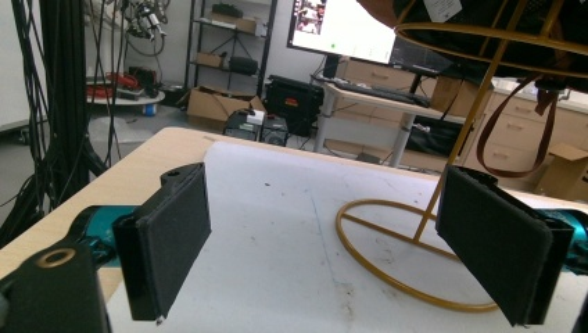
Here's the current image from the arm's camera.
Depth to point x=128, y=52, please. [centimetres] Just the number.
296.8
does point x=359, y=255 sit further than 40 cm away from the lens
No
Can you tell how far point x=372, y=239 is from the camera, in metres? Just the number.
0.284
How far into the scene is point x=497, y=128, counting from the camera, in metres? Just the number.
2.754
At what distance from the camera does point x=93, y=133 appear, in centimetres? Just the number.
201.4
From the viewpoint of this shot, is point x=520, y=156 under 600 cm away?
Yes
